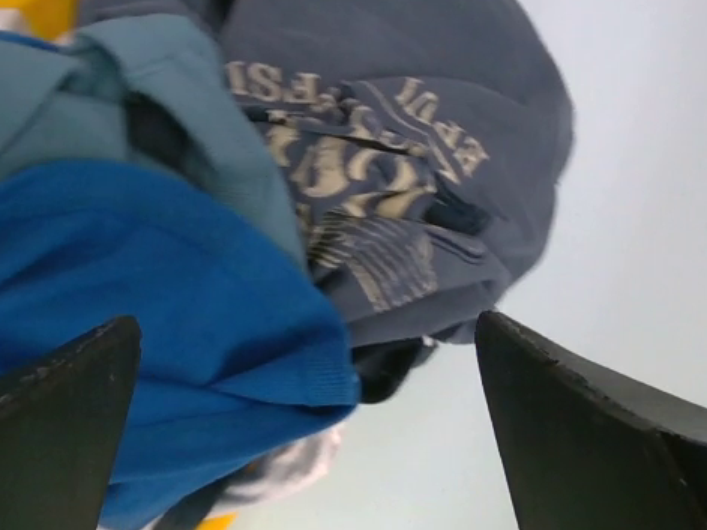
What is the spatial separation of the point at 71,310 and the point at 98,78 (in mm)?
86

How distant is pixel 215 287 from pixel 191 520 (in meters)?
0.112

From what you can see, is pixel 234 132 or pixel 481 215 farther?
pixel 481 215

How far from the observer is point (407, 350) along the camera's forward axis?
273mm

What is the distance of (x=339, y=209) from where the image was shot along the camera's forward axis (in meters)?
0.236

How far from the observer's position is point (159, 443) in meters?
0.202

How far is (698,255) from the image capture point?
1.536 feet

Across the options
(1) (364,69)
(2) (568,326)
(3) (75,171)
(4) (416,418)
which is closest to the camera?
(3) (75,171)

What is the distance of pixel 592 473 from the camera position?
9.2 centimetres

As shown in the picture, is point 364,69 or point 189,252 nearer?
point 189,252

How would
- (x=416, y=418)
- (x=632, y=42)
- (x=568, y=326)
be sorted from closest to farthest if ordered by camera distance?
(x=416, y=418) < (x=568, y=326) < (x=632, y=42)

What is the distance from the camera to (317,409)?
22.8cm

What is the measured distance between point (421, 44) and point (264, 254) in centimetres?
17.5

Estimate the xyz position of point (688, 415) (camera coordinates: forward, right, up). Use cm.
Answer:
(8.5, 4.7, -2.1)

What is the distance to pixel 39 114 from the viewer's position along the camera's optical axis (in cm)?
19.1

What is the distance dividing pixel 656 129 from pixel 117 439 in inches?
18.64

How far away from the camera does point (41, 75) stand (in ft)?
0.627

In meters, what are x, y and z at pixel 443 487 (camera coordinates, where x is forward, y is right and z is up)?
(0.367, 0.055, -0.137)

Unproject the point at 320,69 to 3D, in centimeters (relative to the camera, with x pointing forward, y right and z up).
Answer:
(27.3, -1.6, 9.1)

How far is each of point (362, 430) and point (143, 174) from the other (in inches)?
8.59

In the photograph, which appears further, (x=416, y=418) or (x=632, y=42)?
(x=632, y=42)

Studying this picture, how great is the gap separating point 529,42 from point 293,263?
224mm

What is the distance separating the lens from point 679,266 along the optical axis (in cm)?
46.0
